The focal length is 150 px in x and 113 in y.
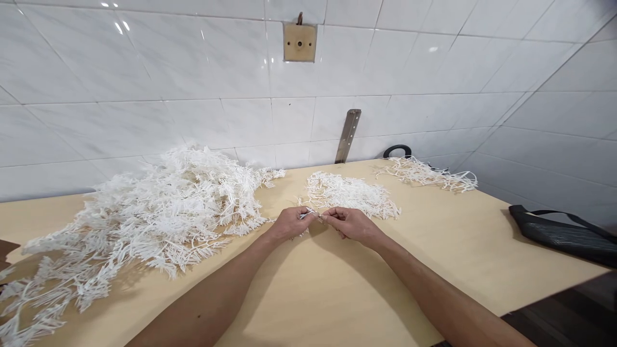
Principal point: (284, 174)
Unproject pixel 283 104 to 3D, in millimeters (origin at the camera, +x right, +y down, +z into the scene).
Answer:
(-4, -299, 491)

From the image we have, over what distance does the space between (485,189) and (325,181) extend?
1.728m

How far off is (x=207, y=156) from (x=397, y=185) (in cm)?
66.6

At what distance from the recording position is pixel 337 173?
64.0 cm

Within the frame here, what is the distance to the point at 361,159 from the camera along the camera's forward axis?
0.748 meters

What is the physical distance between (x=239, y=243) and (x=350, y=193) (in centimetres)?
36.1

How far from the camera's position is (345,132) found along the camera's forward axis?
62.1 cm

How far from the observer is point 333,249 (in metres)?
0.347

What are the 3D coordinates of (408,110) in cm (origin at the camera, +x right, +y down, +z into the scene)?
(52.2, -35.5, 64.4)

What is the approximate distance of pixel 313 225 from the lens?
16.42 inches

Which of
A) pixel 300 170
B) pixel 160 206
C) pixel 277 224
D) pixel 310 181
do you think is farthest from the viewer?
pixel 300 170

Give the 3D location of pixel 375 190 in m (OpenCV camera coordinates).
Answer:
(0.307, 0.072, 0.515)

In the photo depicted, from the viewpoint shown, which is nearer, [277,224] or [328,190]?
[277,224]

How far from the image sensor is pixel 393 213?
440 millimetres

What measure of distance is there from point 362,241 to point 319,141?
1.592 feet

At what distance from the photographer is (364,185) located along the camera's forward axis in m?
0.521

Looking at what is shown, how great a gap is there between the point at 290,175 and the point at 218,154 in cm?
28.2

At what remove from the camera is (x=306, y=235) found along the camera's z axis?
38.3 centimetres

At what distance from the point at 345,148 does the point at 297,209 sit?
0.461 meters

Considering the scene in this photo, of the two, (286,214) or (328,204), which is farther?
(328,204)

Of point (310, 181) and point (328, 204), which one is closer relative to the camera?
point (328, 204)

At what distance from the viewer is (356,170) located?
662 mm

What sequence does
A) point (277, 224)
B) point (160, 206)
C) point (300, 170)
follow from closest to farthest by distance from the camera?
point (277, 224), point (160, 206), point (300, 170)
